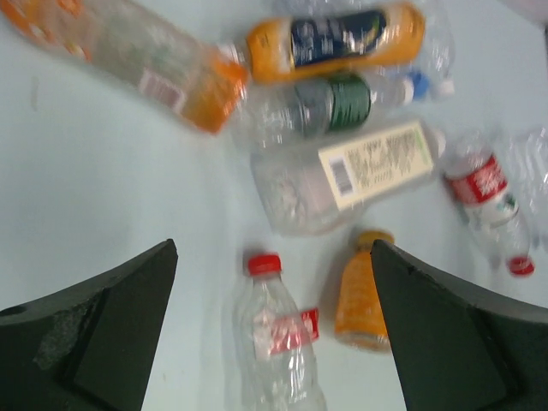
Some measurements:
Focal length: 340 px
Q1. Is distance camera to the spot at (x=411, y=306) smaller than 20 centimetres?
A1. yes

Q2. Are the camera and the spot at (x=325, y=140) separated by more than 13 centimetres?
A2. yes

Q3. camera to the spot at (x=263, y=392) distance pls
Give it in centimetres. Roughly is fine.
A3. 31

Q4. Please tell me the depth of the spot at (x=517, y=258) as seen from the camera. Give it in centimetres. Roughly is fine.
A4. 48

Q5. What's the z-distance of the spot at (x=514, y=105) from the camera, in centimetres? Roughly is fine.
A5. 61

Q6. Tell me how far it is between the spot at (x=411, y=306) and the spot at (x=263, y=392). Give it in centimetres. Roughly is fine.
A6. 25

